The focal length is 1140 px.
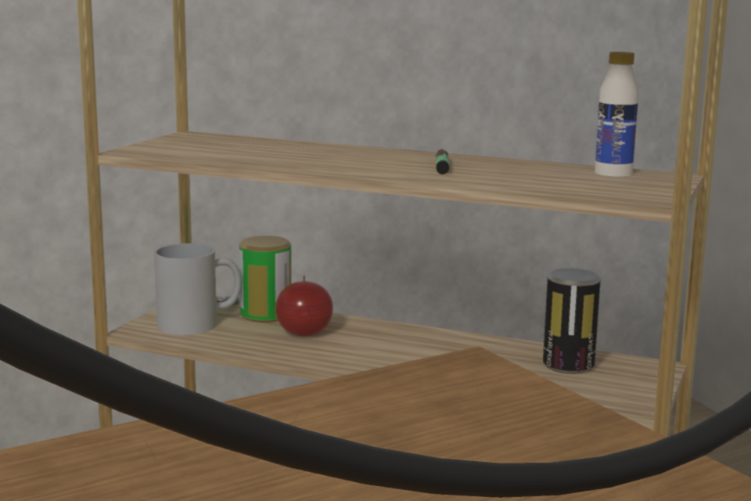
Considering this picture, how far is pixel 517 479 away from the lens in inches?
13.32

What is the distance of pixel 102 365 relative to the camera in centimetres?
25.1

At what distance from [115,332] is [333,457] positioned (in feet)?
4.308

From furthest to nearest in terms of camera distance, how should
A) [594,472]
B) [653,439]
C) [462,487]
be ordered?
[653,439], [594,472], [462,487]

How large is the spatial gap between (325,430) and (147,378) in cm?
58.1

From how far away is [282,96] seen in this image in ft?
8.996

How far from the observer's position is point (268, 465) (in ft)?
2.540

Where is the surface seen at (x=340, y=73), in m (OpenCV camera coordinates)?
(-0.085, -0.434, 2.785)

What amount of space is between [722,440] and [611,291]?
2932mm

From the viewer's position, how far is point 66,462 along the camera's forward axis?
0.774 metres

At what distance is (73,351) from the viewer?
246 millimetres

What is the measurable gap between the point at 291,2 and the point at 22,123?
681 mm

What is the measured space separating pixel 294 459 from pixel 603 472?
4.75 inches

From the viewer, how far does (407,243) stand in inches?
117.10

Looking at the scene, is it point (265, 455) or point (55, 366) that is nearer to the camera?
point (55, 366)

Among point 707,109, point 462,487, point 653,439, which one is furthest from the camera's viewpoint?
point 707,109

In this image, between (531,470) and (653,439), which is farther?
(653,439)

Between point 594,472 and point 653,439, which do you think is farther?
point 653,439

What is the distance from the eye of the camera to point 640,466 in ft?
1.221

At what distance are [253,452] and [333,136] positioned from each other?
2.561 metres

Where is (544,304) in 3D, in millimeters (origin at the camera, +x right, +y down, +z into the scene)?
(473, 150, 3192)

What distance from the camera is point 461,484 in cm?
32.4

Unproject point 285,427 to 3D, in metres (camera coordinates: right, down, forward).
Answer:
(-0.023, 0.045, 0.286)
